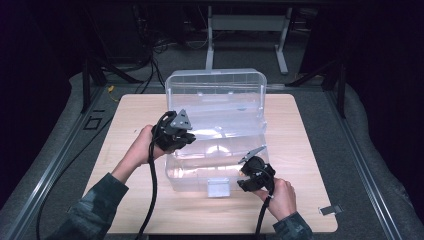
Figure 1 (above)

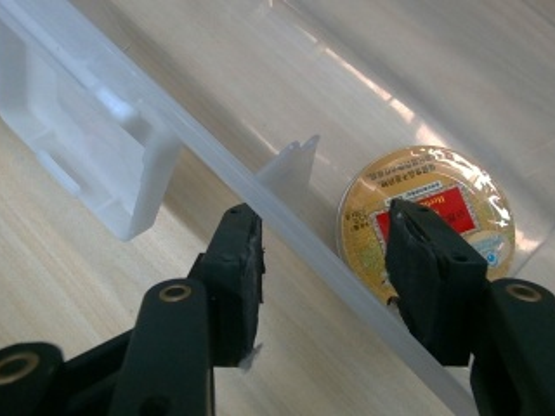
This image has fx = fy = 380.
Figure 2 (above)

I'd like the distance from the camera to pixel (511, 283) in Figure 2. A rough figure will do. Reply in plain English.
The estimated depth of pixel (511, 283) in Figure 2 from the camera is 71 mm.
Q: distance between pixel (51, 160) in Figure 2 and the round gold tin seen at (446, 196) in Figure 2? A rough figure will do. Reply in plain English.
The direct distance between pixel (51, 160) in Figure 2 and the round gold tin seen at (446, 196) in Figure 2 works out to 146 mm.
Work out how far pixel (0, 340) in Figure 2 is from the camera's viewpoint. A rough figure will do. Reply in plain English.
Relative to the camera, pixel (0, 340) in Figure 2 sits at a depth of 171 mm.
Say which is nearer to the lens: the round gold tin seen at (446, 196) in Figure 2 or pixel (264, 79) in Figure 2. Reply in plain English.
Comparing the round gold tin seen at (446, 196) in Figure 2 and pixel (264, 79) in Figure 2, the smaller distance from the camera belongs to the round gold tin seen at (446, 196) in Figure 2.
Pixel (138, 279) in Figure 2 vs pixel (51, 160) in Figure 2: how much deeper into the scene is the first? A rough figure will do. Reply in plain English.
The difference in camera distance, pixel (138, 279) in Figure 2 minus pixel (51, 160) in Figure 2, is 43 mm.
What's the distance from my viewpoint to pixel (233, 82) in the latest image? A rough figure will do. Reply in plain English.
Pixel (233, 82) in the latest image sits 189 mm from the camera.
